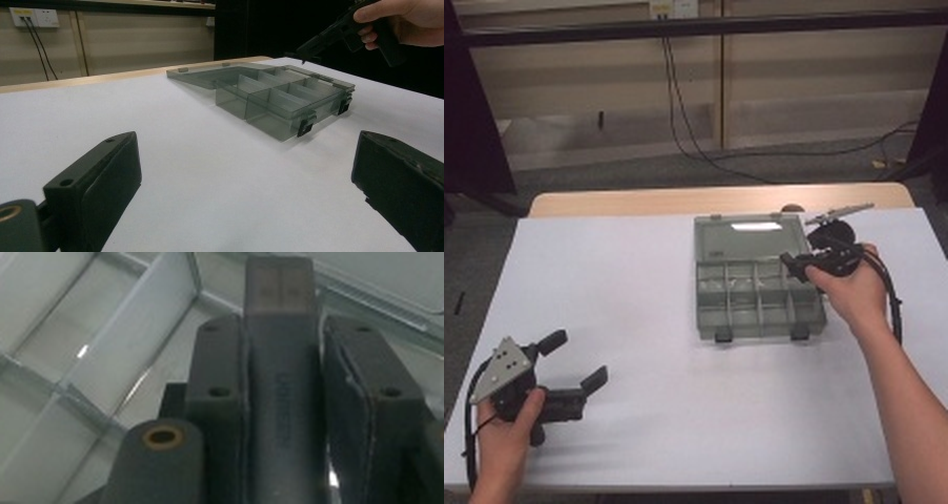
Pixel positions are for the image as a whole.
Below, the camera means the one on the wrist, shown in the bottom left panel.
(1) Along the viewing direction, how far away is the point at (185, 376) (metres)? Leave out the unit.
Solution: 0.185
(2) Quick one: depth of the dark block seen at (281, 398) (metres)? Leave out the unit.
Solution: 0.092
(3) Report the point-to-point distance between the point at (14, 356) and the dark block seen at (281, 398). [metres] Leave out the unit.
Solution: 0.137
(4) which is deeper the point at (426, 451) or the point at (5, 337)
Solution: point at (5, 337)
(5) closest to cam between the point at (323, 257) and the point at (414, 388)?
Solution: point at (414, 388)
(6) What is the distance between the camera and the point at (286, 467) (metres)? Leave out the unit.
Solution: 0.087
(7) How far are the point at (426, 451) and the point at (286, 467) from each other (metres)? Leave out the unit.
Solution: 0.027
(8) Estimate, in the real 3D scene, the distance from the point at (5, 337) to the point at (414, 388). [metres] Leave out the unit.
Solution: 0.156
